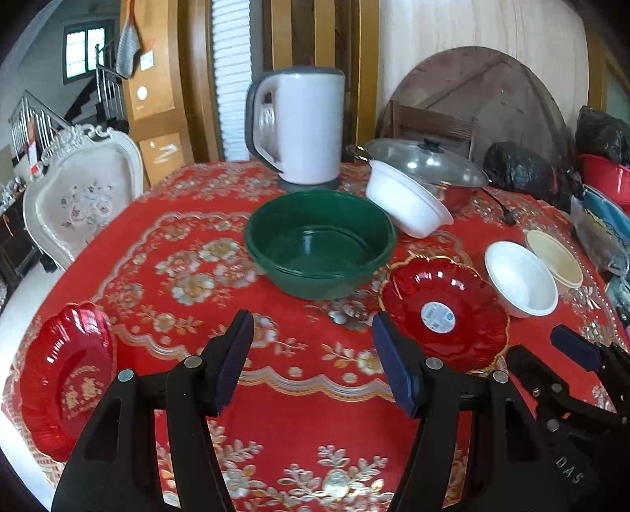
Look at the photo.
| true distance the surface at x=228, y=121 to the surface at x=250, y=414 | 109.3 centimetres. |
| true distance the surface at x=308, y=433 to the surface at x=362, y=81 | 102.5 centimetres. |
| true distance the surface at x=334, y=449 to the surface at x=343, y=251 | 24.2 centimetres. |
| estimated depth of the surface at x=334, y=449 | 14.9 centimetres. |
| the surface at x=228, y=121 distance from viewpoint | 91.2 centimetres. |
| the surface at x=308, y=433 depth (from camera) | 16.1 centimetres. |
